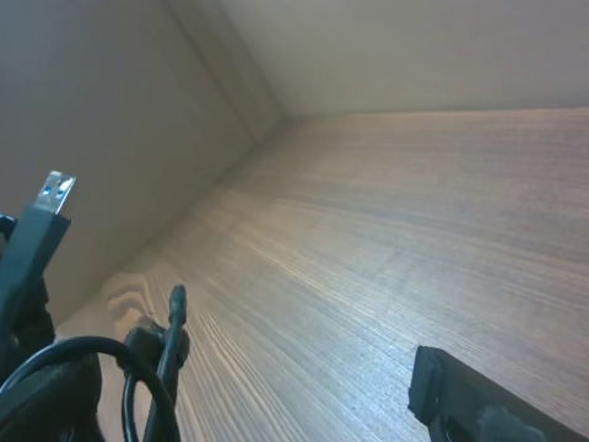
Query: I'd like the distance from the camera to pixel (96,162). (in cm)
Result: It's about 86.0cm away.
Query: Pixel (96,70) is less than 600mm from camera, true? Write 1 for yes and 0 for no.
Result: 0
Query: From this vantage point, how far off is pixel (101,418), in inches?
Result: Roughly 21.8in.
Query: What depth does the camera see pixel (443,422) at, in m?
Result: Pixel (443,422) sits about 0.086m away.
